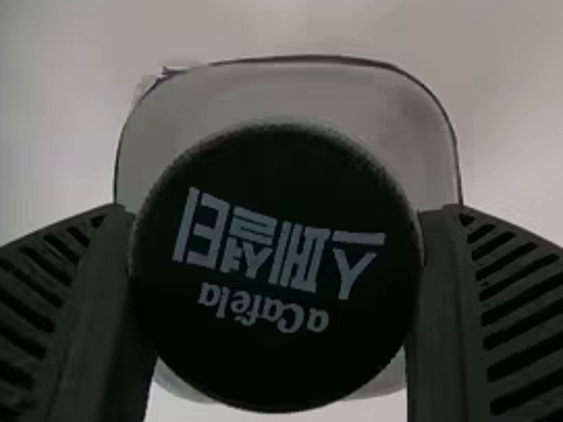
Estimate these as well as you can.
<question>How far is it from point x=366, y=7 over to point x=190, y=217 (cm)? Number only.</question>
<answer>20.2</answer>
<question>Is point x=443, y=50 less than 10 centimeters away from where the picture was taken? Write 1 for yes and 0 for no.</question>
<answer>0</answer>
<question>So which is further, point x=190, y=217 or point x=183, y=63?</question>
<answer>point x=183, y=63</answer>
